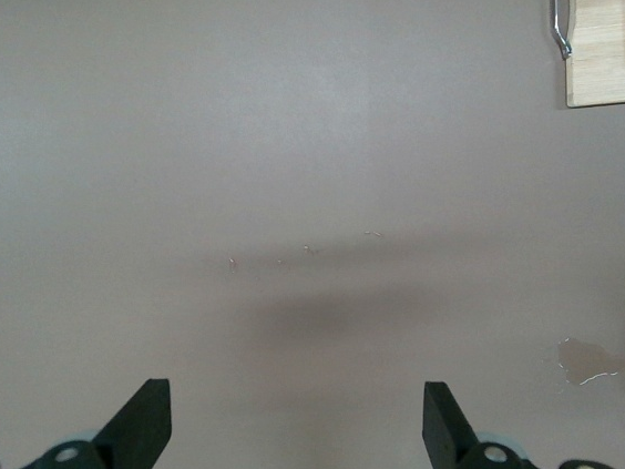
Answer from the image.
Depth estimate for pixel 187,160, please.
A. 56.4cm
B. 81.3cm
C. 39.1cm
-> A
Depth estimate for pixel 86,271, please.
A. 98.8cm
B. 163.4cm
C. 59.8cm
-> C
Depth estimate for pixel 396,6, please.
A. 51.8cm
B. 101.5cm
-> A
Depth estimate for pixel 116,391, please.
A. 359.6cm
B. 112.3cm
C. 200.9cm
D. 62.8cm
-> D
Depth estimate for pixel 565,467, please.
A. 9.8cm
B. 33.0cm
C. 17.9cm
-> A
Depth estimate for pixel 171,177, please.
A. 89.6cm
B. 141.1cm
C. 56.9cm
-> C
